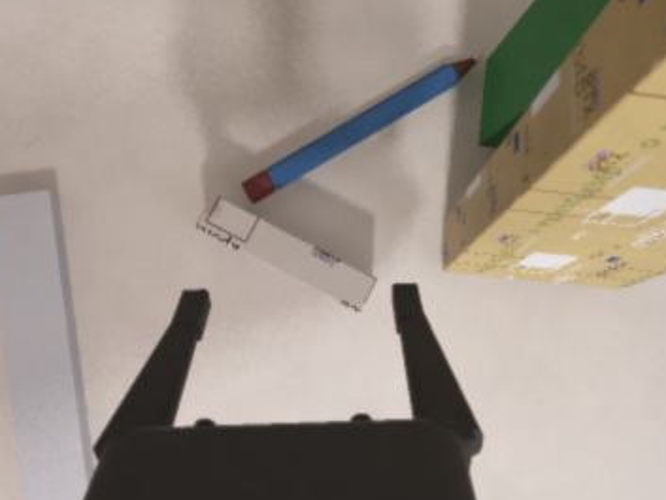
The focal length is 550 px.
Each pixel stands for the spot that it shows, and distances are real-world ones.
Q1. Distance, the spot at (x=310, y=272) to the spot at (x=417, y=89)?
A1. 9 cm

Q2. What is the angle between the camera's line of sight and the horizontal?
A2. 88 degrees

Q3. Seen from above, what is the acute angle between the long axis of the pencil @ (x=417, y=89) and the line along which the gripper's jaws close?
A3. 29 degrees

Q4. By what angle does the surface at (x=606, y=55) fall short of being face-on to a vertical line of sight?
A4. 90 degrees

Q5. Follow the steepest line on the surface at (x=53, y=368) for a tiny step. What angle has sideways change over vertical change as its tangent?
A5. 90 degrees

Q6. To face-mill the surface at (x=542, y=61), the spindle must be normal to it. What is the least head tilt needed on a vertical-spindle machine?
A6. 90 degrees

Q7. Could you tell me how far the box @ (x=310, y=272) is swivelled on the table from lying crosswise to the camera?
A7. 28 degrees

